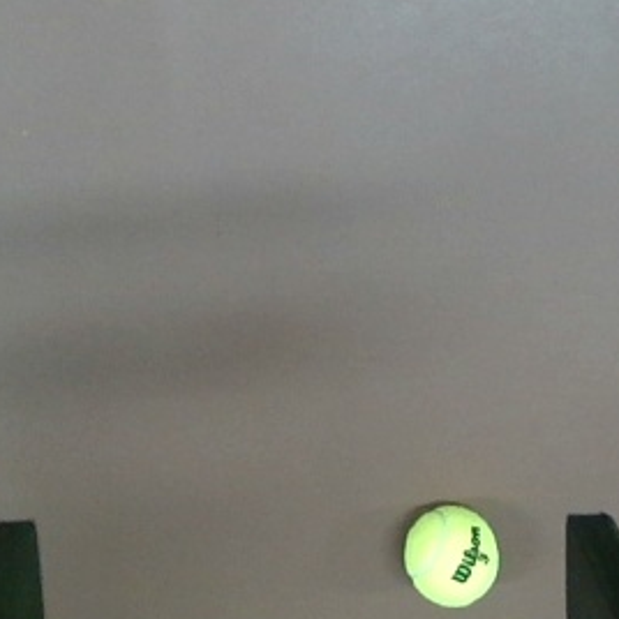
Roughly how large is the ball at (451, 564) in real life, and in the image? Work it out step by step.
Real size ≈ 7.0 cm
Opposite edges: (451, 504), (451, 608)
Size in the image = 608 - 504 = 104 px
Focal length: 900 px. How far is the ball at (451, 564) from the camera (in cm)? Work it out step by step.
Depth = focal length * real size / size in the image = 900 * 7.0 / 104 = 60.6 cm
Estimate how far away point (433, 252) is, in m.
0.644
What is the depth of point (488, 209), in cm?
63.8
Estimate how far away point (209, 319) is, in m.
0.653
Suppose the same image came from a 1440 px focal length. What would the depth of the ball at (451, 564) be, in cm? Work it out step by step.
Depth = focal length * real size / size in the image = 1440 * 7.0 / 104 = 96.9 cm
